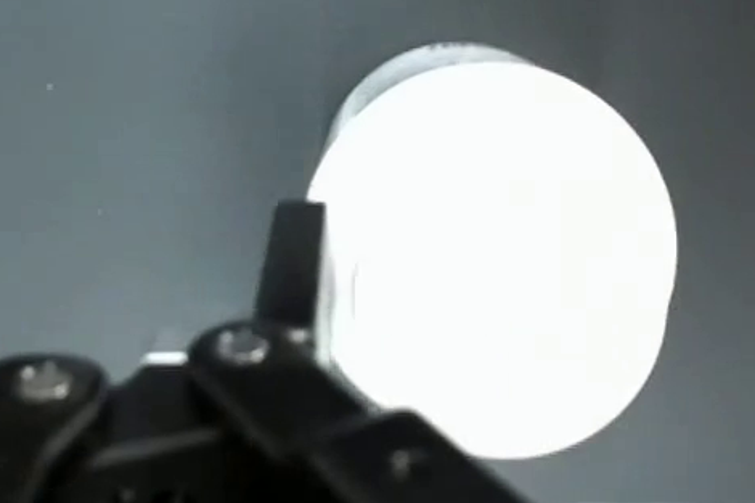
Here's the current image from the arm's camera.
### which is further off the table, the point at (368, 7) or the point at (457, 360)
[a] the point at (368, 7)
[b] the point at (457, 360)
[b]

